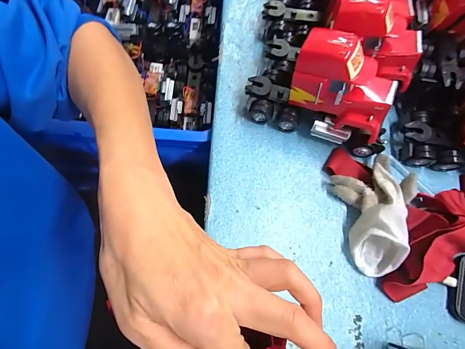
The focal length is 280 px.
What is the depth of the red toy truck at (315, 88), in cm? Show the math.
Edge pixels: (249, 78), (379, 133)
Physical span ≈ 17.5 cm
Span in pixels = sqrt((379 - 249)^2 + (133 - 78)^2) = 141 px
Distance from the camera = focal length * physical span / span in pixels = 280 * 17.5 / 141 = 34.8 cm
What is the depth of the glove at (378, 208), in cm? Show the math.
Edge pixels: (379, 154), (378, 277)
Physical span ≈ 15.0 cm
Span in pixels = sqrt((379 - 378)^2 + (277 - 154)^2) = 123 px
Distance from the camera = focal length * physical span / span in pixels = 280 * 15.0 / 123 = 34.1 cm
